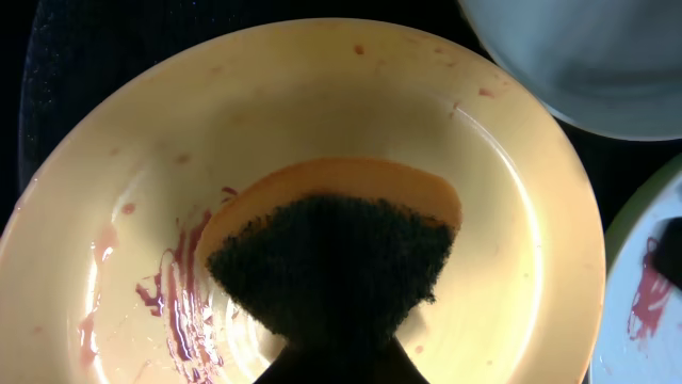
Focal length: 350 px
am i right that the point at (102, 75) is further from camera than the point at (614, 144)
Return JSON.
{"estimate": false}
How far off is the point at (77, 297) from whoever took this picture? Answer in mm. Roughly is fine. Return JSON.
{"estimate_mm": 103}
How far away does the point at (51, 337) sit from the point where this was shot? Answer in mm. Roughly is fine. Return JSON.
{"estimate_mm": 101}
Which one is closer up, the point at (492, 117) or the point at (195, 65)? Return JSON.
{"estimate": "point at (195, 65)"}
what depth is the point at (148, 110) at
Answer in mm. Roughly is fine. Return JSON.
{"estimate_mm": 90}
